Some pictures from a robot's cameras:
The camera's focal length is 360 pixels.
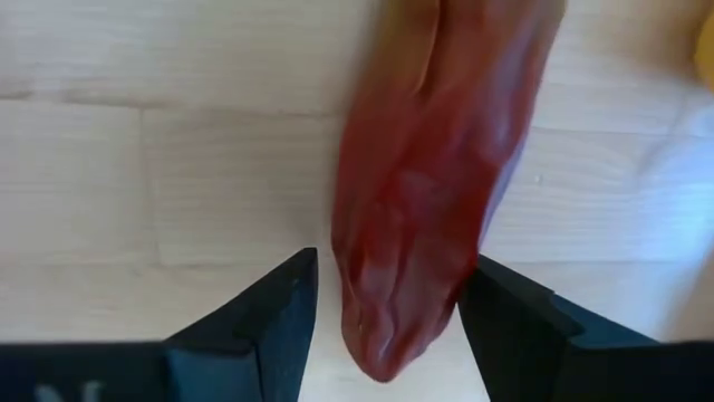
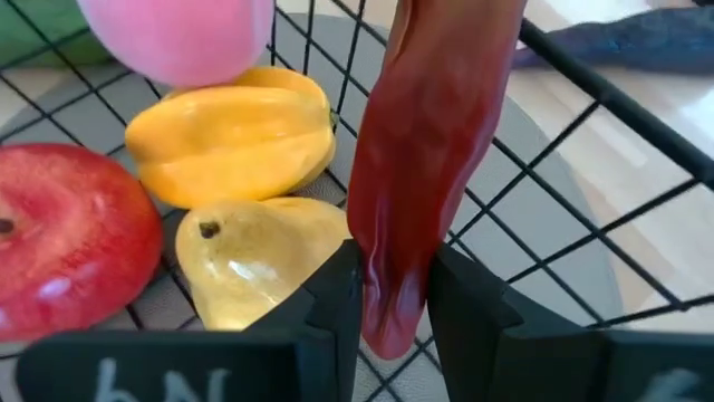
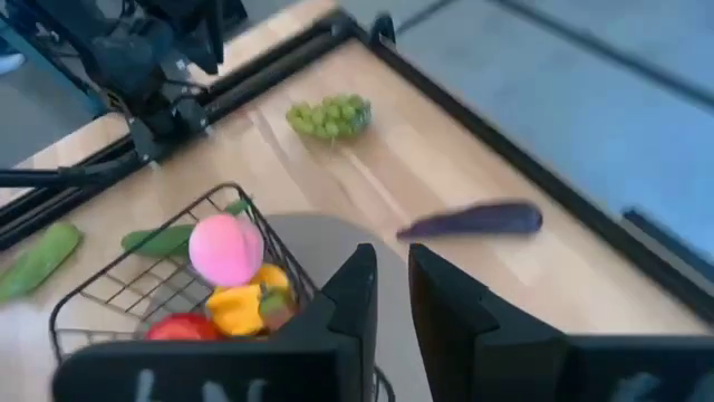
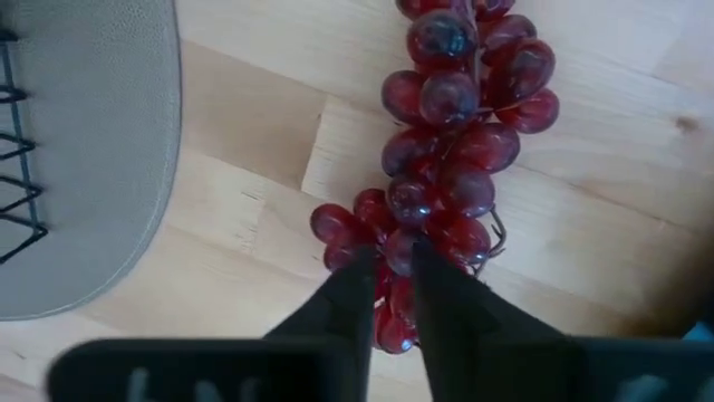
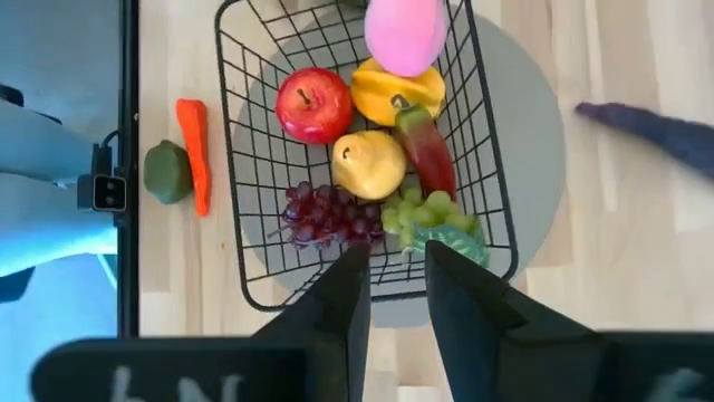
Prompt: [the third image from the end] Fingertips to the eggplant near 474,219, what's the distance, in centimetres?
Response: roughly 33.2 cm

